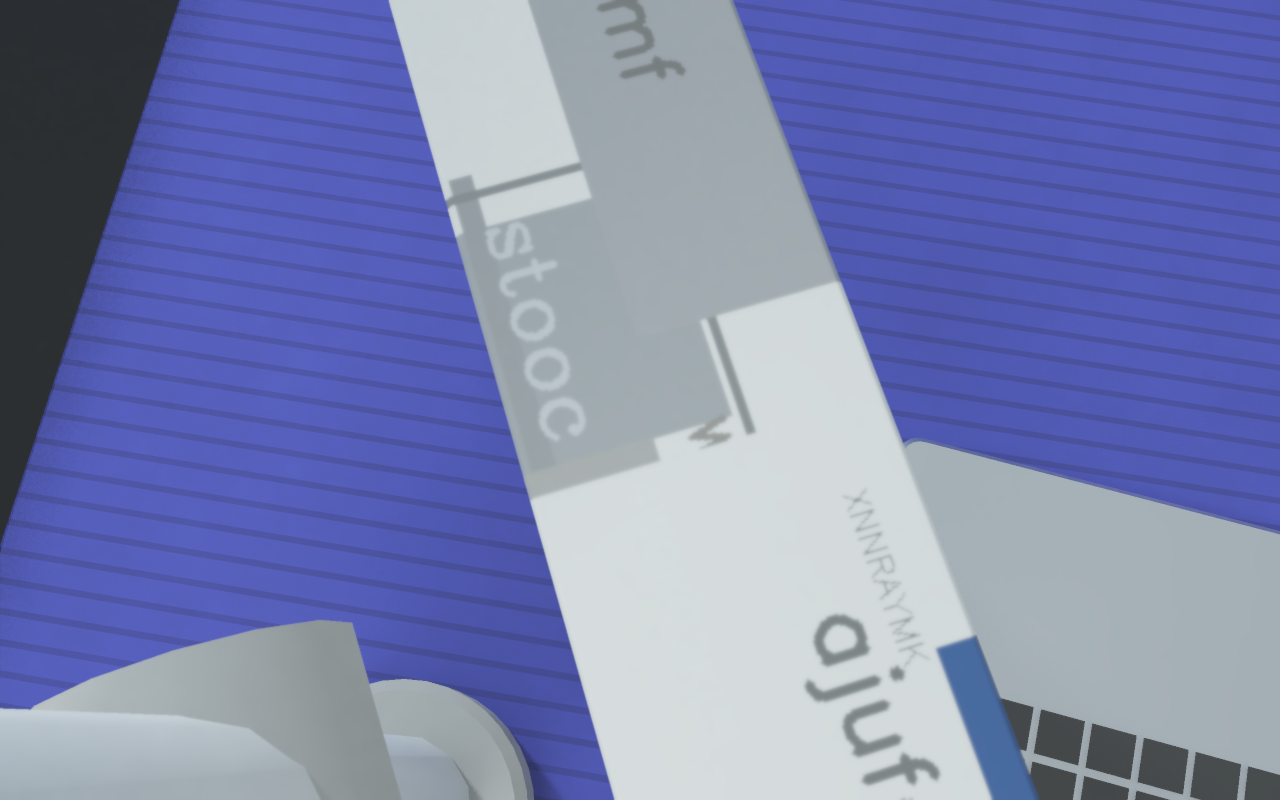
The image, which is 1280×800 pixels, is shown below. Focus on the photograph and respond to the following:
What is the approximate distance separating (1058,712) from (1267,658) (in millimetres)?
82

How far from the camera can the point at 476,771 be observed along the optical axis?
0.400 meters

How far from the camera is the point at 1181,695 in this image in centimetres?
43.1

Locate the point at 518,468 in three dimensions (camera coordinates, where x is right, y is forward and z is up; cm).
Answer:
(-4.9, 46.8, -2.7)

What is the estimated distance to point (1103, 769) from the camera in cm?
42.2

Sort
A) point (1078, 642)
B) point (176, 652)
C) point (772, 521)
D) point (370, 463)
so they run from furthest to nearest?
point (370, 463) → point (1078, 642) → point (176, 652) → point (772, 521)

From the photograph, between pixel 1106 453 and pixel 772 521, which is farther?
pixel 1106 453

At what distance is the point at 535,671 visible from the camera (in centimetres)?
44.4

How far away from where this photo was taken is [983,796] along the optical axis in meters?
0.152

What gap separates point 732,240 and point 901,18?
1.309 feet

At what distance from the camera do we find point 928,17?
53.0 centimetres

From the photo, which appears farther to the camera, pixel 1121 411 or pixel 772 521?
pixel 1121 411

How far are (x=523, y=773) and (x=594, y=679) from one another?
26.8 centimetres

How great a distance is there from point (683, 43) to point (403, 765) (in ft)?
0.693

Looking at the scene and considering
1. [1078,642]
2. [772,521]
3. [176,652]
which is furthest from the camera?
[1078,642]

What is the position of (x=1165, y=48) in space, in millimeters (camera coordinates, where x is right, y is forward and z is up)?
(237, 526, 159)

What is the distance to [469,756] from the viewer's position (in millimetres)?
402

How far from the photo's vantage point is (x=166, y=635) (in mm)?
448

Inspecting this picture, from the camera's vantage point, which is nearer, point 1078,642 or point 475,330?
point 1078,642

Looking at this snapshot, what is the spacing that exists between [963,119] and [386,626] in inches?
12.86

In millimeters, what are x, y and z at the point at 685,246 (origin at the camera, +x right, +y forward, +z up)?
(7, 175, 23)

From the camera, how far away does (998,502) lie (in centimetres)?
45.2

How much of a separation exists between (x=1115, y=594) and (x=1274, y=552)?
0.065 m
